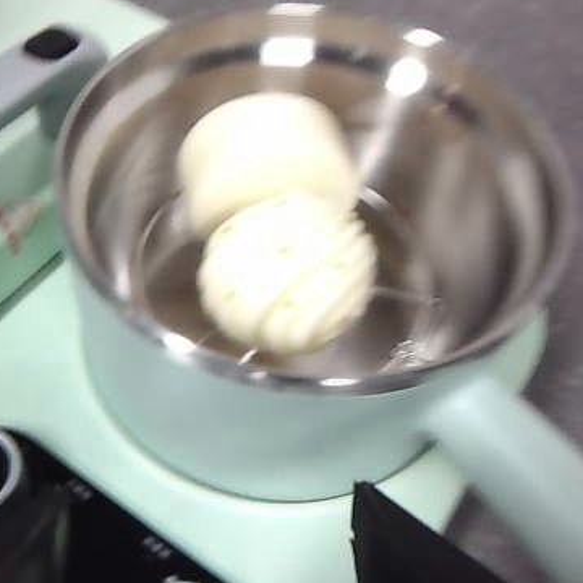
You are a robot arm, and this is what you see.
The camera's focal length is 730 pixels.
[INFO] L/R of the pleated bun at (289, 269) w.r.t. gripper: Right
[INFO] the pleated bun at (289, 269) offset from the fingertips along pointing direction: 4.4 inches
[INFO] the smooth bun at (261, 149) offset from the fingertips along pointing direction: 5.9 inches
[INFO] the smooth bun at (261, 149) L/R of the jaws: Right
